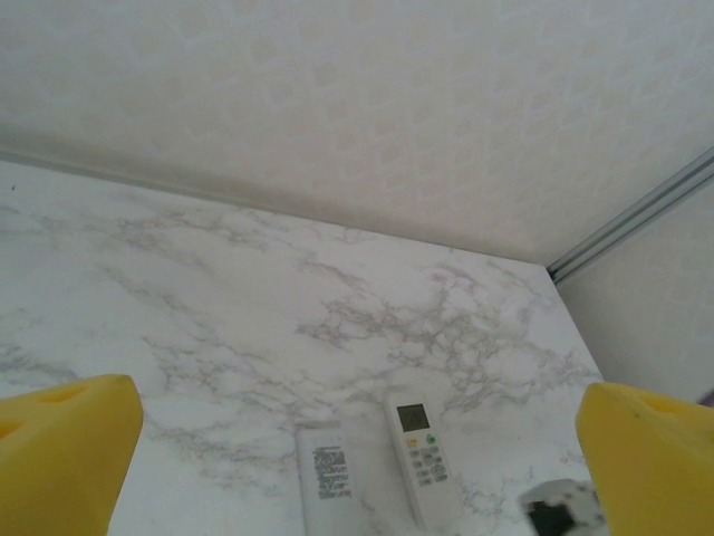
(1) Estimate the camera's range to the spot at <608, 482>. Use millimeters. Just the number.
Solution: 84
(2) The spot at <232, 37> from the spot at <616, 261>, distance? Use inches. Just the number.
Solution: 29.6
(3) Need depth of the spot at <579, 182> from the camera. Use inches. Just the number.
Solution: 26.6
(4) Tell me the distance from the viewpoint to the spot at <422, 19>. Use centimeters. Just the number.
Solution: 40.6
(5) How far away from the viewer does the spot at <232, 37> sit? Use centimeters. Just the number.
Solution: 38.7
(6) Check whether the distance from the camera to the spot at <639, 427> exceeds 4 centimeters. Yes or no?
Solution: Yes.
